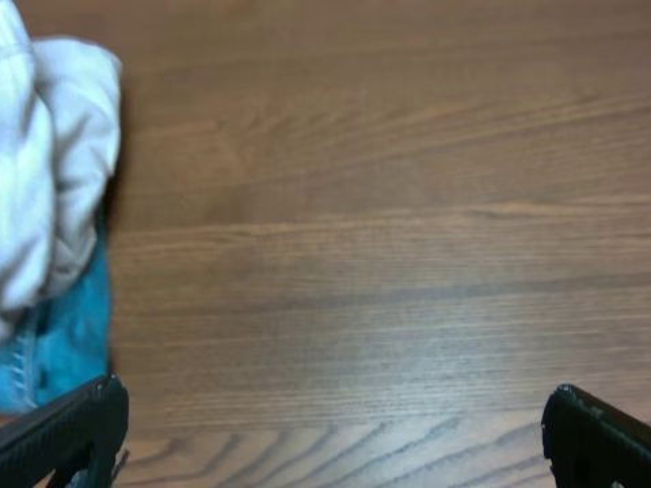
Q: lateral offset of the cloth at <14, 128> from the end effector's fingertips. In m, please.
Answer:
left by 0.222 m
how far till the fingertips are even with the cloth at <14, 128>
In m, please.
Answer:
roughly 0.232 m
